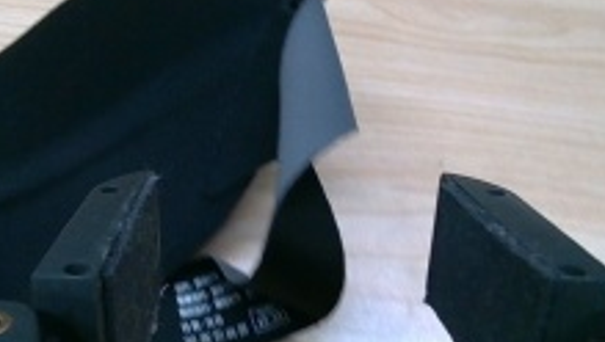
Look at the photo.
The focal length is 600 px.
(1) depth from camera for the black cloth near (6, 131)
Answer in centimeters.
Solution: 20.3
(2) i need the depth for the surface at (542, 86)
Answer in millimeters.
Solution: 230
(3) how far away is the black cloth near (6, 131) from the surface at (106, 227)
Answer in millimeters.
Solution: 145
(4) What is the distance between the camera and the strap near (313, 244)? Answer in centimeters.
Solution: 13.8
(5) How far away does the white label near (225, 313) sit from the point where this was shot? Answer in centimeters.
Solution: 16.4
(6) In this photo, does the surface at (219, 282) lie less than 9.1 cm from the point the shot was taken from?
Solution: no
